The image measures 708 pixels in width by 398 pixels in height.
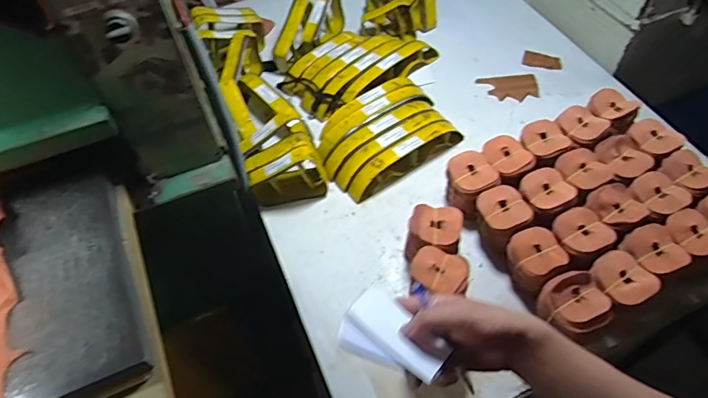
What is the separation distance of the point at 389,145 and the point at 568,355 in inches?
17.39

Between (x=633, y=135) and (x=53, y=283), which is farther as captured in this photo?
(x=633, y=135)

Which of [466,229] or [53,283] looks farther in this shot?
[466,229]

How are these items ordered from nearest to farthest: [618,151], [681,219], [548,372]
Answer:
[548,372] → [681,219] → [618,151]

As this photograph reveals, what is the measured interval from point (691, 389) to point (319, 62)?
52.22 inches

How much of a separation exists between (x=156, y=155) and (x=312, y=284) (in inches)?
11.21

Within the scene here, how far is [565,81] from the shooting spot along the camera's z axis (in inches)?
36.70

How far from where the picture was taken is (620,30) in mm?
905

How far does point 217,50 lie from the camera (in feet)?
3.236

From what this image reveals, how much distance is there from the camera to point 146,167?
668 mm

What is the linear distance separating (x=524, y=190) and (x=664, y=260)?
0.200 meters

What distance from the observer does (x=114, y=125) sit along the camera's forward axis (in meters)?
0.570

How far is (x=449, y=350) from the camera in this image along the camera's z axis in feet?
1.576

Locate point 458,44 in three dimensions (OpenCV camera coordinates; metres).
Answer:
(0.220, -0.326, 1.014)

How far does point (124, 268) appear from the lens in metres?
0.575

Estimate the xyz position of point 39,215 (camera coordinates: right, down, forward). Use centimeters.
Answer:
(-39.7, 2.1, 60.8)

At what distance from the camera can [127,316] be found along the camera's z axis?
530mm

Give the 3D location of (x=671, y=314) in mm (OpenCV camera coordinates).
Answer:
(452, 164, 684)

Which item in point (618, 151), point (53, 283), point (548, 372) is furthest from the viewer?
point (618, 151)

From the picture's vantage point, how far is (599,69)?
0.953 metres

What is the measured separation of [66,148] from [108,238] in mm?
117

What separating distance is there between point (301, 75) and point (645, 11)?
2.046ft

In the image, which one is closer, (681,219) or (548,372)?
(548,372)
